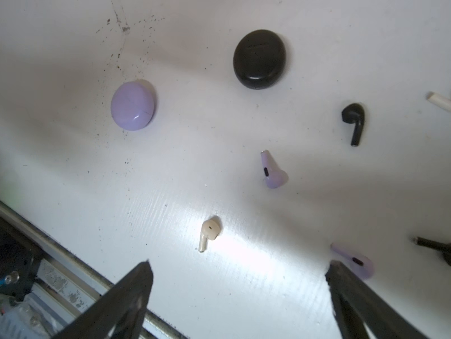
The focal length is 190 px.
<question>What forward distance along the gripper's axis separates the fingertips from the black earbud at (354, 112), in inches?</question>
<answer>About 3.7 inches</answer>
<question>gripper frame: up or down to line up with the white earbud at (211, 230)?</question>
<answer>Down</answer>
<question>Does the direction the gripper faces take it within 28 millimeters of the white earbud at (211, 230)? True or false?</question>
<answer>False</answer>
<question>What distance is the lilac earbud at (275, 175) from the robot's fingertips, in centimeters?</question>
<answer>About 9.0 centimeters</answer>
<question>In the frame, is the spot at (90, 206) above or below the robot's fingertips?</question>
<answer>Above</answer>
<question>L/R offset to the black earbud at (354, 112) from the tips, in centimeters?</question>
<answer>Right: 9.6 centimeters</answer>
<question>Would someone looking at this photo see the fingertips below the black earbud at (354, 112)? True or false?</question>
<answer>True</answer>
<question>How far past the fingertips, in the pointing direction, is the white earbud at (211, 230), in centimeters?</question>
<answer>About 7.0 centimeters</answer>
